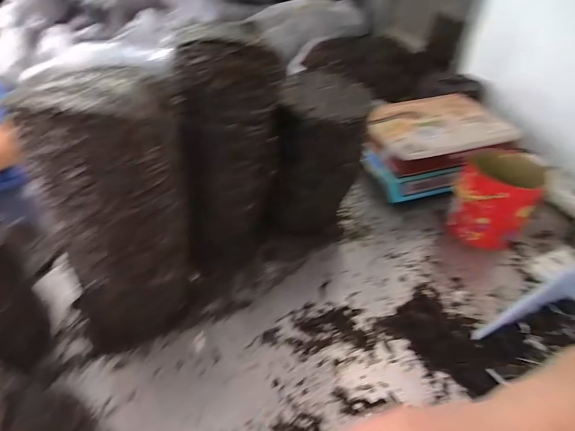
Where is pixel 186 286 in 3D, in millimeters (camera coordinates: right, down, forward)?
(-213, 150, 743)

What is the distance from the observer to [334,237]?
2.842 feet

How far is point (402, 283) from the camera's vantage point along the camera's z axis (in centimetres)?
77.3

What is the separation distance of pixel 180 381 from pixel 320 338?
257mm

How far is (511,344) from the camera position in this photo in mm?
622

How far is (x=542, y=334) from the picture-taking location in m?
0.612

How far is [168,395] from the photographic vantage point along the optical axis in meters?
0.588

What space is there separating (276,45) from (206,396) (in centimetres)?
137.4

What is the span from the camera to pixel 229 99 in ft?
2.001

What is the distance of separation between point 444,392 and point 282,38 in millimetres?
1400

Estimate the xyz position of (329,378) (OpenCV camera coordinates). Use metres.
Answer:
(0.073, 0.279, 0.601)

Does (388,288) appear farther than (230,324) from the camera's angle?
Yes

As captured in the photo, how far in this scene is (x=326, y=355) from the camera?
24.86 inches

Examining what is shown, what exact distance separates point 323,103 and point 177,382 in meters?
0.598

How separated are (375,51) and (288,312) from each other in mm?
984

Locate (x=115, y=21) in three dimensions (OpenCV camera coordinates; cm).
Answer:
(-99.2, -112.3, 202.9)

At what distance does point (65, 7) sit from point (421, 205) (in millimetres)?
2346

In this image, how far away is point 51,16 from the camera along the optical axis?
208.8cm

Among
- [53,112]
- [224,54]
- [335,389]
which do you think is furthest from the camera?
[335,389]

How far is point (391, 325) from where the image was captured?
0.674 meters

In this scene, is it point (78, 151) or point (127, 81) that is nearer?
point (78, 151)

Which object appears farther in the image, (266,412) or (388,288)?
(388,288)

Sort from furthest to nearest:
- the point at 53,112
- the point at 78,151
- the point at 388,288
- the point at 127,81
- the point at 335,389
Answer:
the point at 388,288, the point at 335,389, the point at 127,81, the point at 78,151, the point at 53,112
